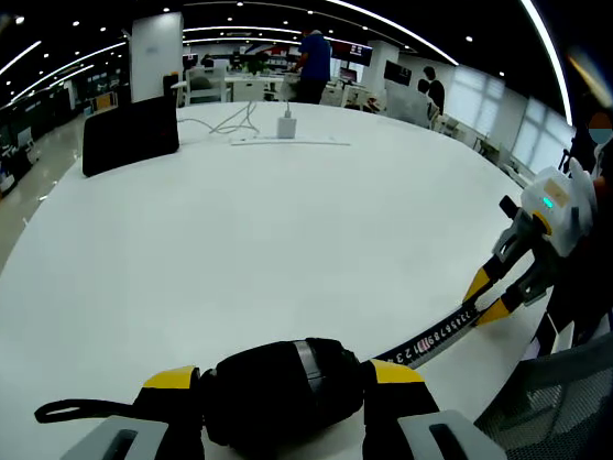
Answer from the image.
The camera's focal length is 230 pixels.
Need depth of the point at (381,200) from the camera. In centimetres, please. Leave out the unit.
36.7
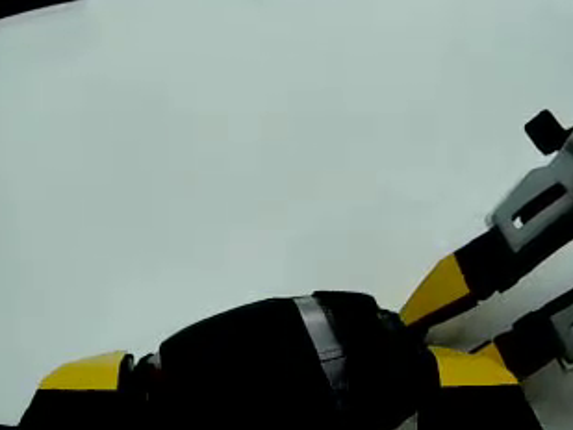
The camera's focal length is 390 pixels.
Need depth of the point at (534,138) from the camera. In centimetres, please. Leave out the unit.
20.2
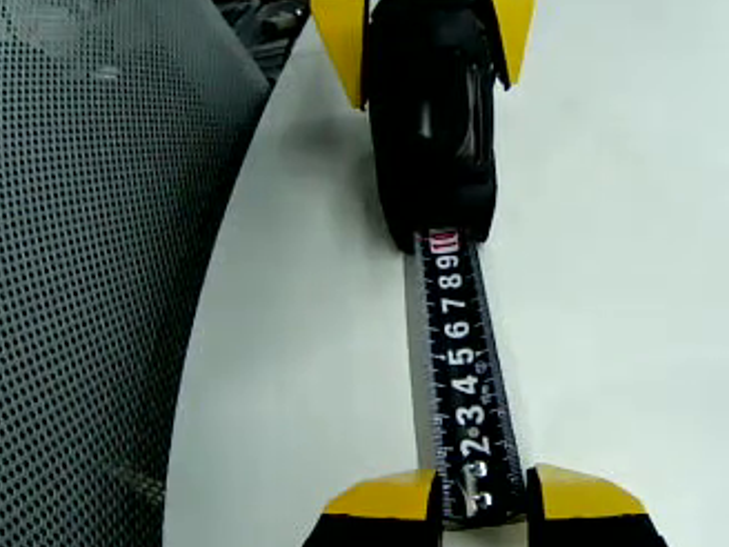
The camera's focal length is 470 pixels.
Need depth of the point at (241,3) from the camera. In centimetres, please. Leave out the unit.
134.8
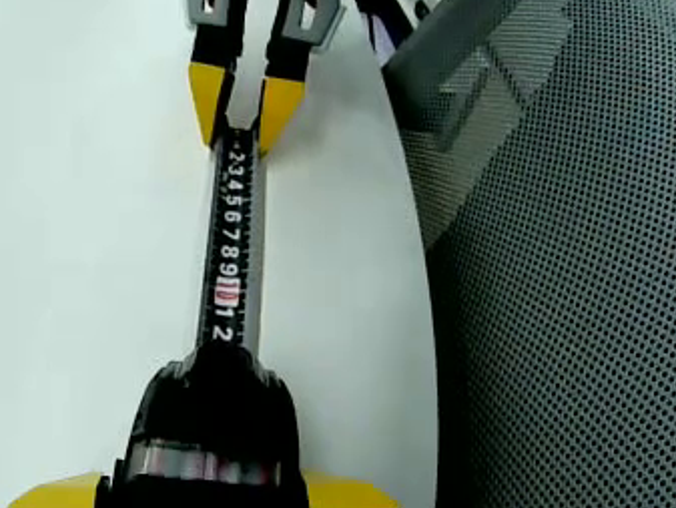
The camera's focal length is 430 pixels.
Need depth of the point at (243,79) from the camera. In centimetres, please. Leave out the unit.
27.6
